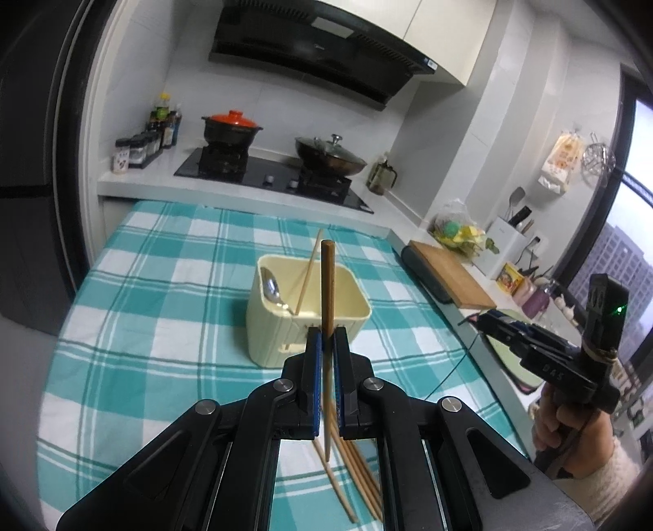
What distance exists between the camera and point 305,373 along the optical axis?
8.7cm

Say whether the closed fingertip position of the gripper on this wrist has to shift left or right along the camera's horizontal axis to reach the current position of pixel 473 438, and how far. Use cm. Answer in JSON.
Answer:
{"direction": "right", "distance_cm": 4.5}

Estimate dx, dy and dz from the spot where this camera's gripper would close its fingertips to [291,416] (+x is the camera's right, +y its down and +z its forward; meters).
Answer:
(-0.010, 0.012, -0.060)

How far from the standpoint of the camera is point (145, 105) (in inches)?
24.91

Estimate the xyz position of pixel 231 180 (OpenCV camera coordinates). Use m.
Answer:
(-0.301, -0.289, 0.739)

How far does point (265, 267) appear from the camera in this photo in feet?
1.25

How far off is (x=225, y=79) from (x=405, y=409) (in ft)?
4.25

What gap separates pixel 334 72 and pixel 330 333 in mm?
1175

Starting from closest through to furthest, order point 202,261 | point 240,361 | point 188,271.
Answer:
point 240,361 → point 188,271 → point 202,261

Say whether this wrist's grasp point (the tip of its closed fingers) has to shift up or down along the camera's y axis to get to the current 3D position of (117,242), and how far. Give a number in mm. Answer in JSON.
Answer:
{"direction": "up", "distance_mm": 98}

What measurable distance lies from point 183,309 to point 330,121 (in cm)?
113.7

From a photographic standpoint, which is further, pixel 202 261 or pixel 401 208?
pixel 401 208

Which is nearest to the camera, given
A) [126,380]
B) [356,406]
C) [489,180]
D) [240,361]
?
[356,406]

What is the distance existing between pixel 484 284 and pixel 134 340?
1.07 m

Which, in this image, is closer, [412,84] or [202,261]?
[202,261]

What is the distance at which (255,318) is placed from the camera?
1.081 feet

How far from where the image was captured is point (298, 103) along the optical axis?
1.02 meters

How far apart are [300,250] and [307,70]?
2.767 ft

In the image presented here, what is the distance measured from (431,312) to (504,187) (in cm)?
68.8

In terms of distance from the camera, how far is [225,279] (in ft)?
1.57

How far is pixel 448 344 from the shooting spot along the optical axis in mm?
561

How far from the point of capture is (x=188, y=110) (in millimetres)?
877

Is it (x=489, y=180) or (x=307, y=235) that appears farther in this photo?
(x=489, y=180)

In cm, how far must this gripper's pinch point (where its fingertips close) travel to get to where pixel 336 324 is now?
20.4

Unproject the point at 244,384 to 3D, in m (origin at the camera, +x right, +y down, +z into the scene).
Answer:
(-0.114, 0.163, 0.323)

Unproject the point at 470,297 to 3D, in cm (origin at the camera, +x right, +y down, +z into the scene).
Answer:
(41.5, 7.8, 62.9)

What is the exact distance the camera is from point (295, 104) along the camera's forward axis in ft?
3.36
